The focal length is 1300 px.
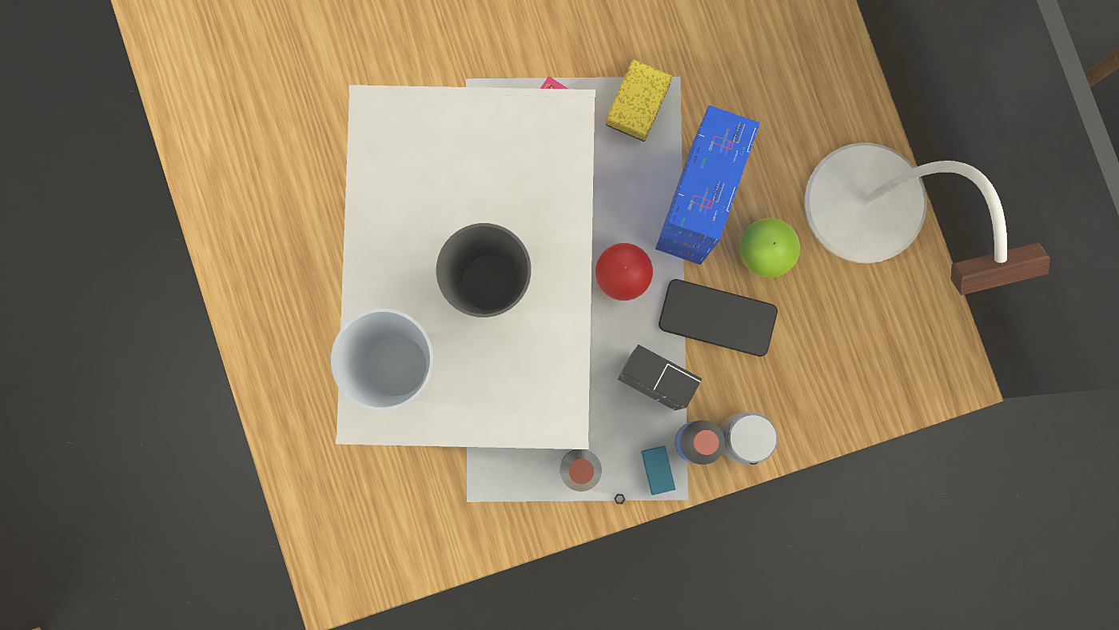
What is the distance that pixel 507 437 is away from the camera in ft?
4.008

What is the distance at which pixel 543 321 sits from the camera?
48.50 inches

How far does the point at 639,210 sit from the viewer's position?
5.676 ft

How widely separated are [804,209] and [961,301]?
24.0cm

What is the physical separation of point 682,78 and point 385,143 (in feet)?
2.031

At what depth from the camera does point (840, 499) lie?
2.456 metres

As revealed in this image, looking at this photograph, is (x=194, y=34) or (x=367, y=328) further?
(x=194, y=34)

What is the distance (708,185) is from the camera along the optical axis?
151.6 centimetres

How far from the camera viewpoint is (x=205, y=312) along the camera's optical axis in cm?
249.5

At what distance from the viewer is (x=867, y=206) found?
67.41 inches

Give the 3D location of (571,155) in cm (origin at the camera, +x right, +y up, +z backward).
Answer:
(1.1, 15.3, -124.7)

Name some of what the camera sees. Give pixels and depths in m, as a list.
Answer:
- bottle [580, 470]: 1.539 m
- phone [718, 317]: 1.708 m

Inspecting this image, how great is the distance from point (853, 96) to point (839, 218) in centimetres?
17.2

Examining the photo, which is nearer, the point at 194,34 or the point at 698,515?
the point at 194,34

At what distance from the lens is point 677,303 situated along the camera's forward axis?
5.609 feet

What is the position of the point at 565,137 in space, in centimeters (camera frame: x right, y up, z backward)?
(0.6, 17.0, -124.9)

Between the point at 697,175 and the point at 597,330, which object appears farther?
the point at 597,330

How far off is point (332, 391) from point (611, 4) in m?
0.639
